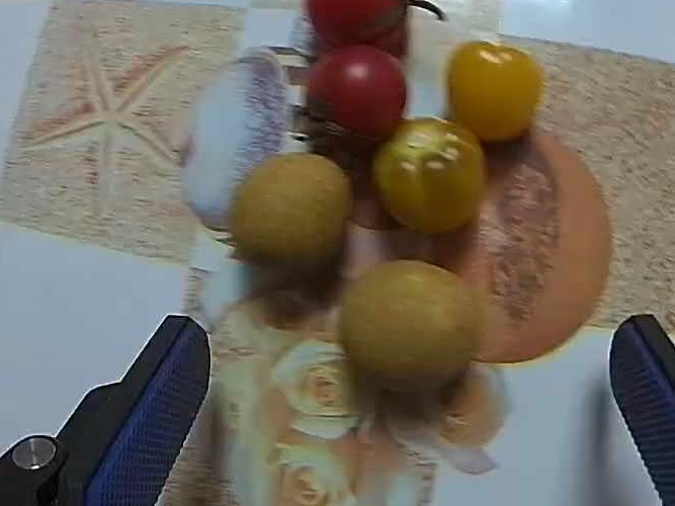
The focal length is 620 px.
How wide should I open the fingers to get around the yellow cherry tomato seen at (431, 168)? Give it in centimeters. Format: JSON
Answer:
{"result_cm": 2.3}
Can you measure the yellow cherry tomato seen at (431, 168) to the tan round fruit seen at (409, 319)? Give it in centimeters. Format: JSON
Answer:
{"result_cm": 3.0}
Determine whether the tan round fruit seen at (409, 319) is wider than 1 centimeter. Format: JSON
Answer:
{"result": true}
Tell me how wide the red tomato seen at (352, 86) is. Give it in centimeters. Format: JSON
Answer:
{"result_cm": 2.2}
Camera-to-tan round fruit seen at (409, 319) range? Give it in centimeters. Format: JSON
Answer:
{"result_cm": 11.5}
